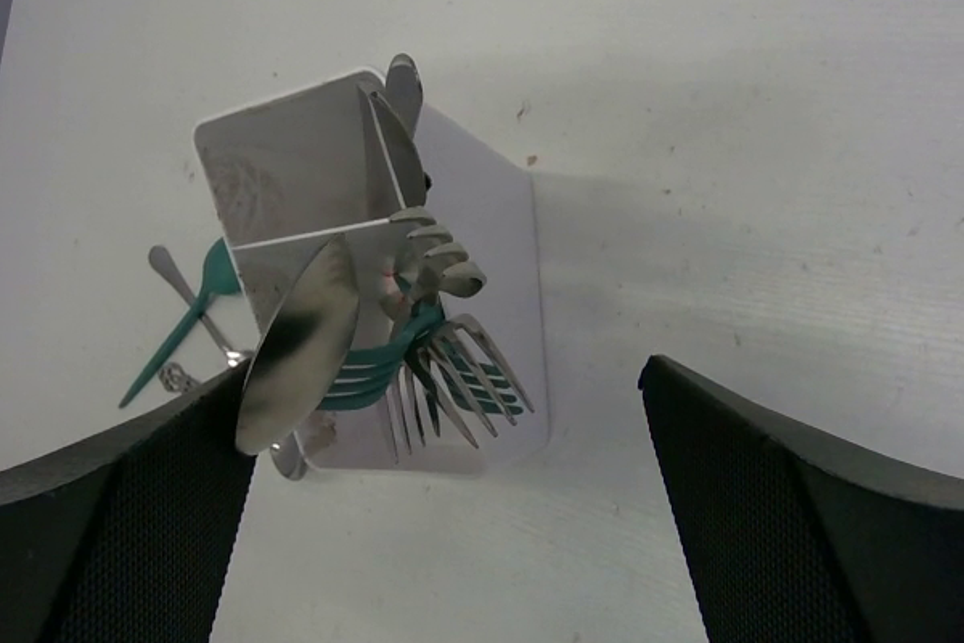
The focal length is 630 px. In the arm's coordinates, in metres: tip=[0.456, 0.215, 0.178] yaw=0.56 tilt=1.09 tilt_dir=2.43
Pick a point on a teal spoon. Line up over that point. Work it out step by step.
Teal spoon: pixel (219, 275)
Going straight down, the gripper lands at: (634, 361)
Offset right in the image ~ -0.267 m
Offset up in the image ~ 0.055 m
Image right, in the arm's axes = (cos(yaw), sin(yaw)) = (cos(0.56), sin(0.56)) = (0.847, 0.531)
Image up, in the arm's axes = (-sin(yaw), cos(yaw)) = (-0.531, 0.847)
Move = offset right * image right + offset up * image up = -0.267 * (0.847, 0.531) + 0.055 * (-0.531, 0.847) = (-0.255, -0.095) m
Goal = tip + move = (0.456, 0.215) + (-0.255, -0.095) = (0.201, 0.120) m
Length of the move = sqrt((-0.255)**2 + (-0.095)**2) = 0.272 m
Already lined up (within 0.02 m)? 0.272 >= 0.02, so no
